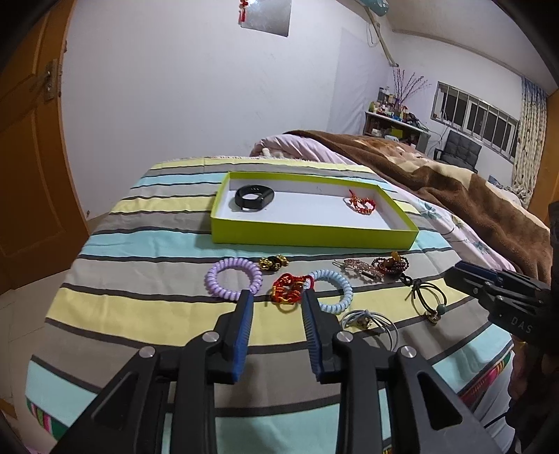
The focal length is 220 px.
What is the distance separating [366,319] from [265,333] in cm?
9.3

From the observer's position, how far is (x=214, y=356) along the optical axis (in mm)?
70

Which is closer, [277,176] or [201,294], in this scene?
[201,294]

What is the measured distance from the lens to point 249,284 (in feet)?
0.661

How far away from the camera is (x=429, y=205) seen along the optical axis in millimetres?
502

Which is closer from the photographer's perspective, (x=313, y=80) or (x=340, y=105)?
(x=313, y=80)

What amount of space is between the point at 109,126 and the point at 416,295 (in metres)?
1.375

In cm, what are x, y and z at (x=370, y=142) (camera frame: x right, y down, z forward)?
(48.0, -50.2, 94.8)

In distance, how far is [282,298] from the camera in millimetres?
187

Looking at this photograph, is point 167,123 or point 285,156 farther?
point 167,123

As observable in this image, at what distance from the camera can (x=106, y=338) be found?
5.02 inches

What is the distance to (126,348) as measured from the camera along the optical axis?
0.127 meters

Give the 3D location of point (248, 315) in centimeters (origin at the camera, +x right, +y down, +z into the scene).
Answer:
(-1.3, 3.6, 9.9)

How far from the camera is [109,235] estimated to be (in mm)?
228

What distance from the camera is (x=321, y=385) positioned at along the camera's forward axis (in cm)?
12.9

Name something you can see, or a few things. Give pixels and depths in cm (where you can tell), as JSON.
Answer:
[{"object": "dark bead bracelet", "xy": [389, 265]}, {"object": "lime-green tray", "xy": [313, 237], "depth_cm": 24.4}, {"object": "brown blanket", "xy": [454, 181], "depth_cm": 55.6}, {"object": "grey elastic tie", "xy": [370, 323]}, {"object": "red beaded bracelet", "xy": [362, 206]}, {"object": "pink clip", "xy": [364, 268], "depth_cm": 22.7}]

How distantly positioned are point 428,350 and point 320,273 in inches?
5.57

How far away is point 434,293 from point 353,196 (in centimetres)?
20.6
